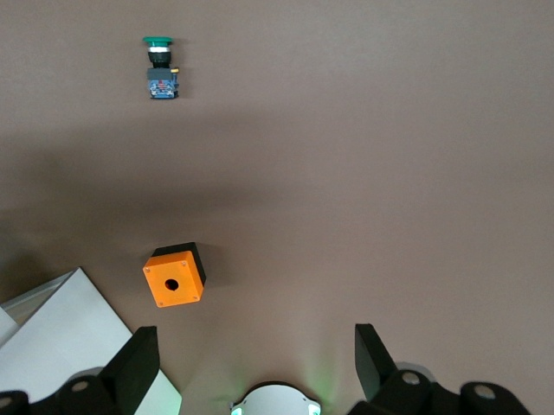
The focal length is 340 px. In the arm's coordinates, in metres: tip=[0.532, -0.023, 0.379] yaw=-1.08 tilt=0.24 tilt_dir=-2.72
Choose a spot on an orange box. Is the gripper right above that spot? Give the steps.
Orange box: pixel (174, 271)
Where the gripper would land: (273, 160)
Error right in the image ≈ -0.157 m
Error up in the image ≈ -0.162 m
Image right, in the arm's axes = (cos(yaw), sin(yaw)) = (cos(-1.08), sin(-1.08)) = (0.471, -0.882)
Image up, in the arm's axes = (-sin(yaw), cos(yaw)) = (0.882, 0.471)
Move = error right × image right + error up × image up = -0.157 × (0.471, -0.882) + (-0.162) × (0.882, 0.471) = (-0.217, 0.062) m
Target = tip + move = (0.532, -0.023) + (-0.217, 0.062) = (0.315, 0.039) m
Distance to move = √((-0.217)² + 0.062²) = 0.226 m
Lined up (within 0.02 m)? 0.226 ≥ 0.02, so no
